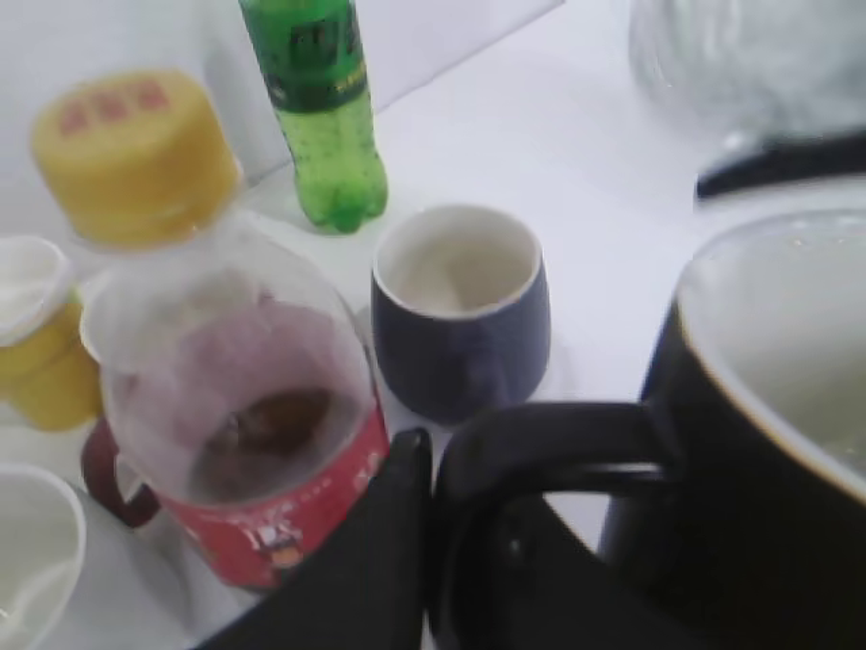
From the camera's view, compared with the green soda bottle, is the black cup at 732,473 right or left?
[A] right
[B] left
A
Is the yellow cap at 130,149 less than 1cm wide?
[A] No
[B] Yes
A
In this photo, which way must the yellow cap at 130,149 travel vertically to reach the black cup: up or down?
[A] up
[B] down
B
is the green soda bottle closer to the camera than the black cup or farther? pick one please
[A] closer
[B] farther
B
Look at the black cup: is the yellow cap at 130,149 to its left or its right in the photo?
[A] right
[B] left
B
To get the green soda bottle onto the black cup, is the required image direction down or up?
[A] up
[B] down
B
